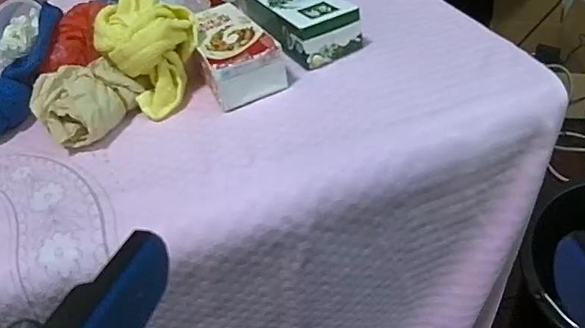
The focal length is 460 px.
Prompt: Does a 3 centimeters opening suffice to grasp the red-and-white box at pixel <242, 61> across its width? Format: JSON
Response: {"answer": false}

